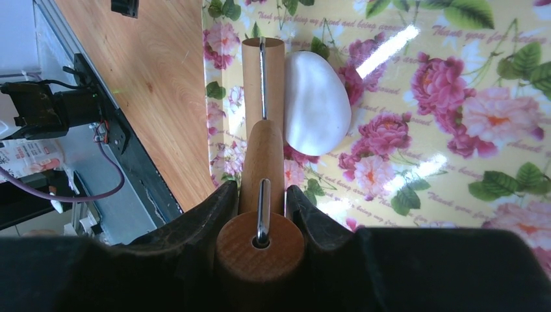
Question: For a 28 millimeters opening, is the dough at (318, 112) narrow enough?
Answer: nope

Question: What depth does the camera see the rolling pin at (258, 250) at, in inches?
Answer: about 3.3 inches

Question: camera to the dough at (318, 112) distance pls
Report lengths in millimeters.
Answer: about 196 millimeters

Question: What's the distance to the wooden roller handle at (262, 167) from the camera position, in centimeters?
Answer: about 14.0 centimeters

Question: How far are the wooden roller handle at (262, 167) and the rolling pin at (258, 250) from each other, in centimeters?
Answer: about 6.1 centimeters

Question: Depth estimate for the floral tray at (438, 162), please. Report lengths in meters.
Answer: about 0.176 meters

